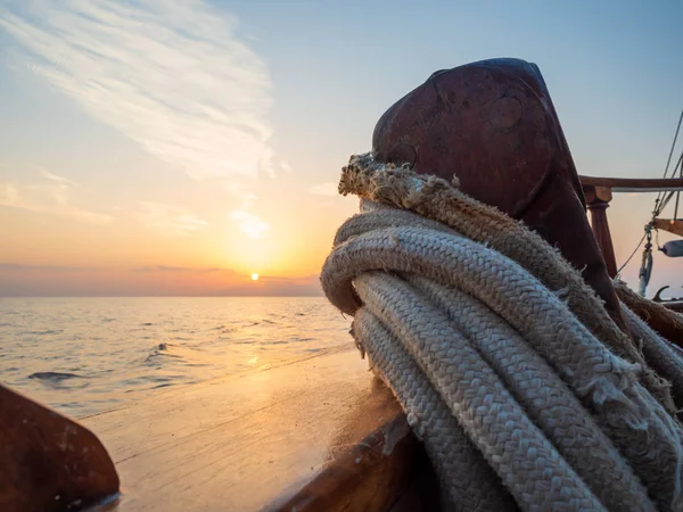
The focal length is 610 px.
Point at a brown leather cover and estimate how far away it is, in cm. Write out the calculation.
Location: (500, 153)
Endpoints: (422, 84), (623, 321)
Span in the image = √((623 - 422)² + (321 - 84)²) = 311 px
Actual span ≈ 35.0 cm
Depth = focal length × actual span / span in the image = 610 × 35.0 / 311 = 68.6 cm
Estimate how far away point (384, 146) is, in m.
0.72
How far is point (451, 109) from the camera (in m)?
0.69
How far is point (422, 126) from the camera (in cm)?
69.9
